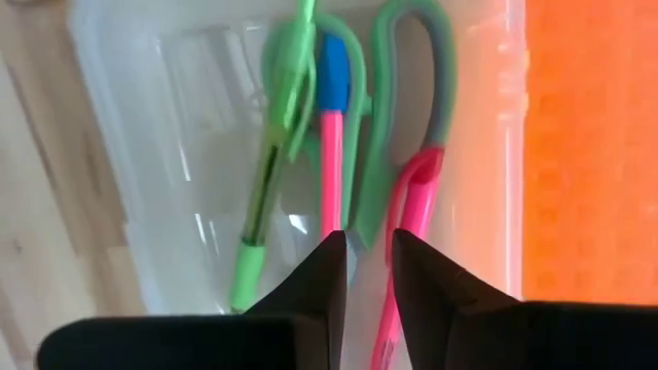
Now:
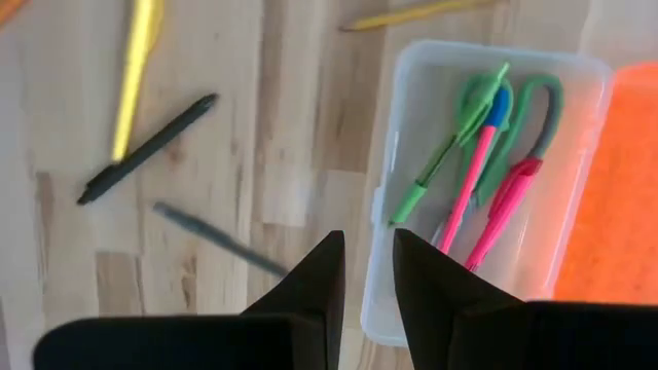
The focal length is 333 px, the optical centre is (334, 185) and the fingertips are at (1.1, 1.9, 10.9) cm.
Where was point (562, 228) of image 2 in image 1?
[507, 248]
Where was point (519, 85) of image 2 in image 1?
[366, 24]
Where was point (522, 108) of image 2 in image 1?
[383, 64]
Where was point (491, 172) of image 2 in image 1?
[366, 189]
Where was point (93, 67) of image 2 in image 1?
out of view
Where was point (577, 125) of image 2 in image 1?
[484, 71]
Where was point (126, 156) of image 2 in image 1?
out of view
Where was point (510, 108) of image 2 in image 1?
[361, 70]
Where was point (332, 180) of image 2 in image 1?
[119, 264]
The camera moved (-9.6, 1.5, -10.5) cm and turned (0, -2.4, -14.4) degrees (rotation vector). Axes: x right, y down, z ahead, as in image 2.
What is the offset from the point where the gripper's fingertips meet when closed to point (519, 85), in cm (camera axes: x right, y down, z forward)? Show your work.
Same point in image 1: (366, 24)
Lens distortion: small
Without the rotation = (366, 24) rotated by (0, 2.4, 14.4) degrees = (419, 38)
Shift in x = 419 - 519 = -100 px
Pixels from centre = 419 - 334 = 85 px
Depth = (focal length · move right - pixels from centre · move ahead) / shift = (333 · (-9.6) - 85 · (-10.5)) / (-100) = (-3196.8 - (-892.5)) / (-100) = -2304.3 / (-100) = 23.0 cm
Right of the camera ≈ 12.9 cm
Down from the camera ≈ -7.0 cm
Offset = (right, down, depth) - fingertips = (12.9, -7.0, 23.0) - (1.1, 1.9, 10.9) = (11.8, -8.9, 12.1) cm
Is that point where the fingertips would close? no
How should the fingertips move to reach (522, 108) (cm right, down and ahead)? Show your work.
Same point in image 1: (383, 64)
Lens distortion: small
Without the rotation = (383, 64) rotated by (0, 2.4, 14.4) degrees = (426, 81)
Shift in x = 426 - 522 = -96 px
Pixels from centre = 426 - 334 = 92 px
Depth = (focal length · move right - pixels from centre · move ahead) / shift = (333 · (-9.6) - 92 · (-10.5)) / (-96) = (-3196.8 - (-966)) / (-96) = -2230.8 / (-96) = 23.2 cm
Right of the camera = (x - centre x) · depth / focal length = (522 - 334) · 23.2 / 333 = 13.1 cm
Down from the camera = (y - centre y) · depth / focal length = (108 - 185) · 23.2 / 333 = -5.4 cm
Offset = (right, down, depth) - fingertips = (13.1, -5.4, 23.2) - (1.1, 1.9, 10.9) = (12.0, -7.3, 12.3) cm
Is that point where the fingertips would close? no
